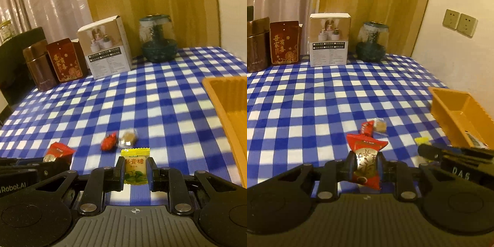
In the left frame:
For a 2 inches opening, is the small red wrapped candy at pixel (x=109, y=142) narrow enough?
Yes
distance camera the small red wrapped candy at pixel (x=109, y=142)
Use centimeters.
About 26.1 centimeters from the camera.
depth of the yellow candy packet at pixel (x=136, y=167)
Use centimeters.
About 13.5 centimeters.
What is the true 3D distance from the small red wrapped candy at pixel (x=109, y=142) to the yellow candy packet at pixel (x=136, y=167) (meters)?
Somewhere around 0.133 meters.
